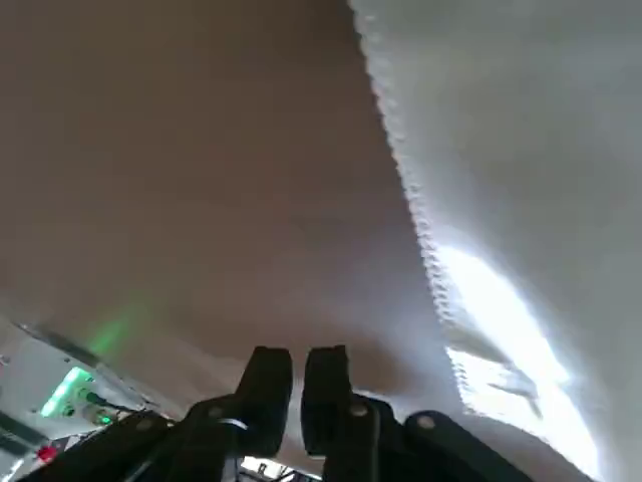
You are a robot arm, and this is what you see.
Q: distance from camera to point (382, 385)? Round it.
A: About 27 cm from the camera.
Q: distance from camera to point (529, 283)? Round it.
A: About 16 cm from the camera.
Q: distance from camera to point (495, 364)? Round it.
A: About 20 cm from the camera.
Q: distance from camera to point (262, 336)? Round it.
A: About 29 cm from the camera.
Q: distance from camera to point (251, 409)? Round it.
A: About 11 cm from the camera.
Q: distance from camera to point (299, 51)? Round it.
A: About 12 cm from the camera.
